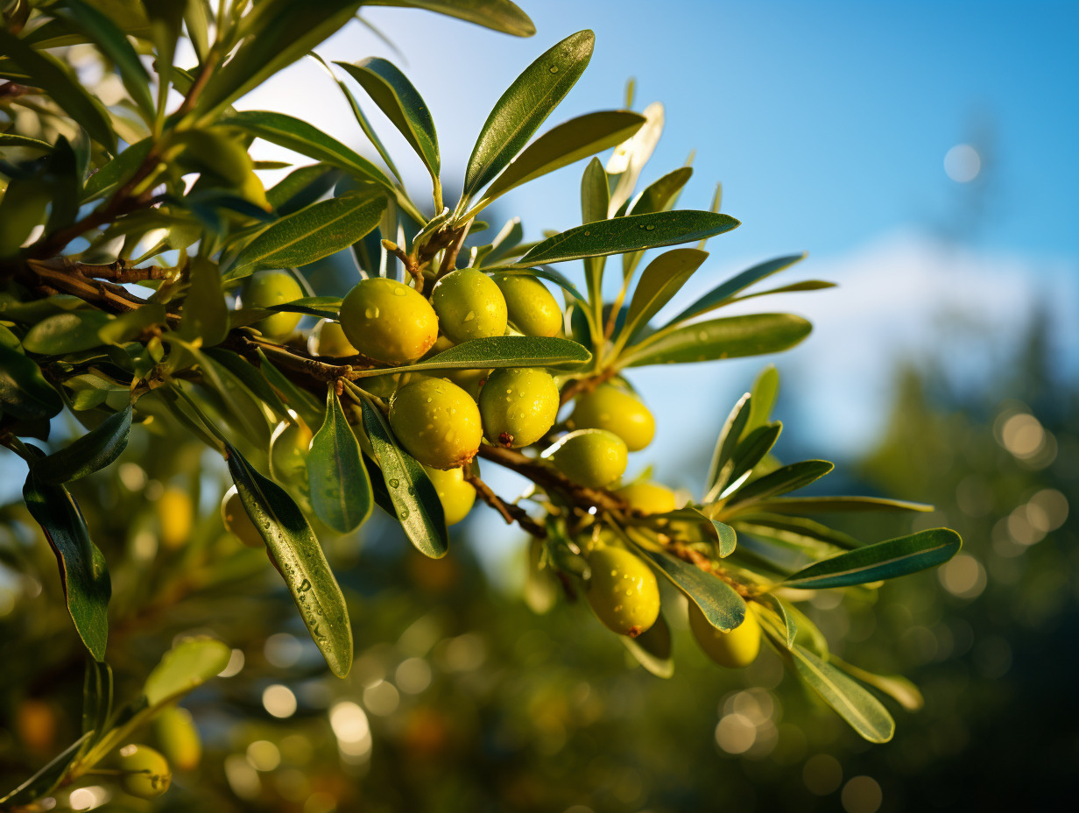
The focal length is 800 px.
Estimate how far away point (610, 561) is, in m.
0.186
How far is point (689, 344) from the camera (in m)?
0.220
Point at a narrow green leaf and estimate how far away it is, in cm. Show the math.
Position in the image: (297, 562)
Endpoints: (228, 445), (351, 668)
Size in pixels = sqrt((351 - 228)^2 + (668 - 445)^2) = 255 px
Physical size ≈ 5.1 cm
Distance from the camera = focal length * physical size / size in pixels = 800 * 5.1 / 255 = 16.0 cm
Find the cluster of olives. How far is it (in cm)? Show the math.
Position in the image: (486, 414)
Endpoints: (261, 272), (758, 626)
Size in pixels = sqrt((758 - 261)^2 + (626 - 272)^2) = 610 px
Physical size ≈ 13.4 cm
Distance from the camera = focal length * physical size / size in pixels = 800 * 13.4 / 610 = 17.6 cm
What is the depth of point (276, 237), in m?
0.164
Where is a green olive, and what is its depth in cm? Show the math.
Position in the image: (389, 321)
Endpoints: (344, 299), (433, 342)
Size in pixels = sqrt((433 - 344)^2 + (342 - 299)^2) = 99 px
Physical size ≈ 1.9 cm
Distance from the camera = focal length * physical size / size in pixels = 800 * 1.9 / 99 = 15.4 cm
